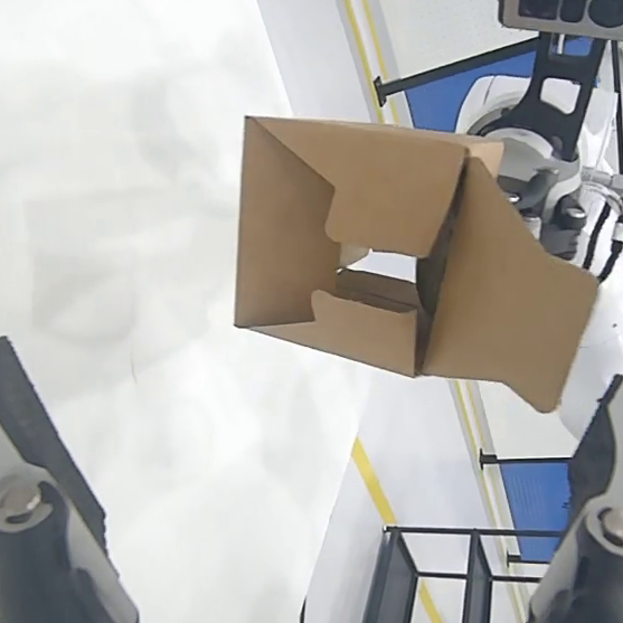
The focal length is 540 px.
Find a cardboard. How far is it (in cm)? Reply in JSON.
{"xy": [491, 309], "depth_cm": 15.6}
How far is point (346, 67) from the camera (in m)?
2.51
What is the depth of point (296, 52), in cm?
202.0
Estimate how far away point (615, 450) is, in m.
0.10
